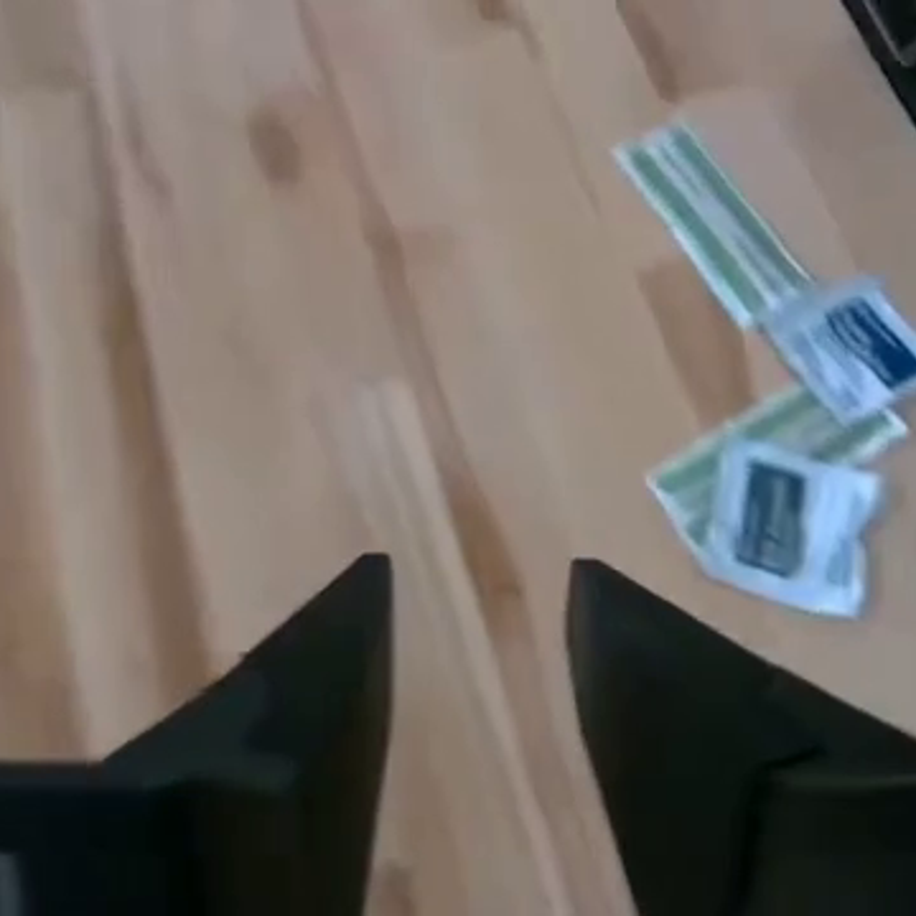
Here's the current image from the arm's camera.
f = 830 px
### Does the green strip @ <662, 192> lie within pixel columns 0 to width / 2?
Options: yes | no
no

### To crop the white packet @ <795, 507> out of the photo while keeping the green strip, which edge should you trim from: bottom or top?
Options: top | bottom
bottom

